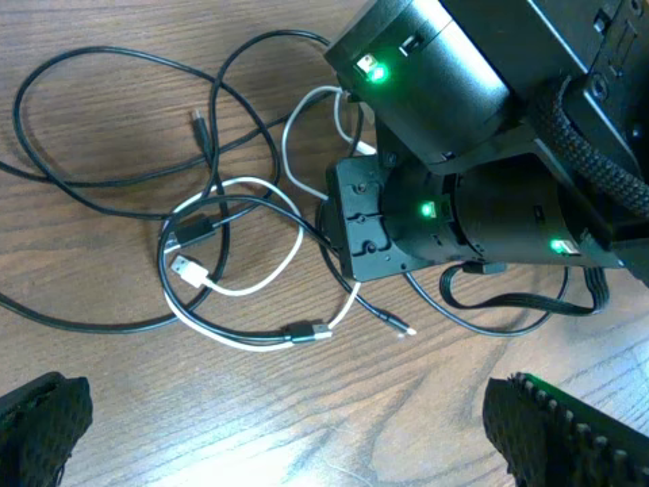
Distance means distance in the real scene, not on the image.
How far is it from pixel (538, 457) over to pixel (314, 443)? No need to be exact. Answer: 26 cm
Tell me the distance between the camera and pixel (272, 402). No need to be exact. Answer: 31 cm
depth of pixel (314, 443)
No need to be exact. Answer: 31 cm
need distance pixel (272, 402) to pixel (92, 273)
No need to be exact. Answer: 15 cm
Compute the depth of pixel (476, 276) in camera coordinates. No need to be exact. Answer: 39 cm
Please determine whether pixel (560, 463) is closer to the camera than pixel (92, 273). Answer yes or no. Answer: yes
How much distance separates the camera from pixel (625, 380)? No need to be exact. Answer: 42 cm
